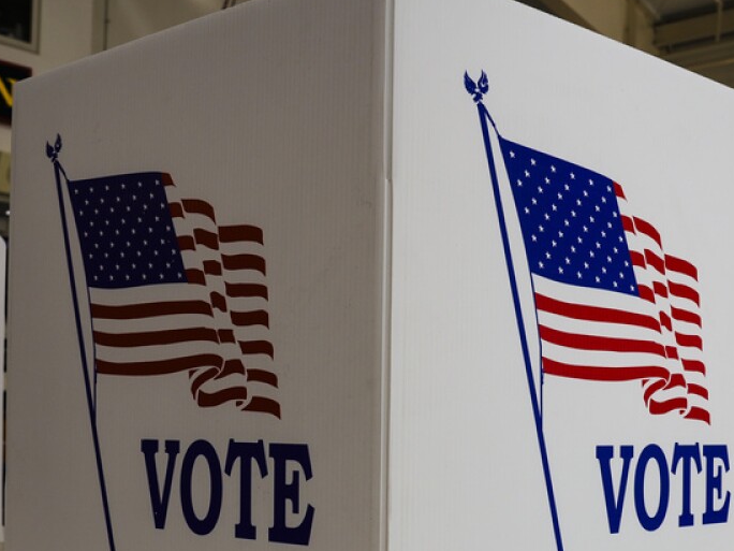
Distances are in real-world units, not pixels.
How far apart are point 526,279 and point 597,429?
0.12 meters

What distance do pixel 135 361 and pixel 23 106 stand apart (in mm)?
262

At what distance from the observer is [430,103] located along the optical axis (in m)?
0.60

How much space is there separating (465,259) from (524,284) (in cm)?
6

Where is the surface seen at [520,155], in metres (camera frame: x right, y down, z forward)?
(0.10, -0.08, 0.66)

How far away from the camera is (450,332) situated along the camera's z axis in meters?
0.60

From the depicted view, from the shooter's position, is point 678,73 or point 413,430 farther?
point 678,73

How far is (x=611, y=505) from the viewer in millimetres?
704

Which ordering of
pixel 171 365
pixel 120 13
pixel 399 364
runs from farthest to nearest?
pixel 120 13 → pixel 171 365 → pixel 399 364

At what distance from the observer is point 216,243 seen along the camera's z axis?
2.21ft

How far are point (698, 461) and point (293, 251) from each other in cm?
37

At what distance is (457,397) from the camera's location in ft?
1.97

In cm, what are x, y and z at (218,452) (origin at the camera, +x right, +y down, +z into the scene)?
(-9, 11, 66)

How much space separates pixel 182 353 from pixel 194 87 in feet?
0.58

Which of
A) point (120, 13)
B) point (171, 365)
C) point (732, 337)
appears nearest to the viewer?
point (171, 365)

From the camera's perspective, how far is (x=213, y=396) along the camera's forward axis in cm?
66

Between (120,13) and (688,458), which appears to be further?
(120,13)

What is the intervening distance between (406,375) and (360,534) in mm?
90

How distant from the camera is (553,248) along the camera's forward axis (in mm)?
671

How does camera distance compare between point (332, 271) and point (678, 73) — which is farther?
point (678, 73)

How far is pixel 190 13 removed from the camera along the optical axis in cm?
642

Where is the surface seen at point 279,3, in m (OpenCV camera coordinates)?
(-0.05, -0.17, 0.65)

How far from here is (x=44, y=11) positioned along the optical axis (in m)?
5.62
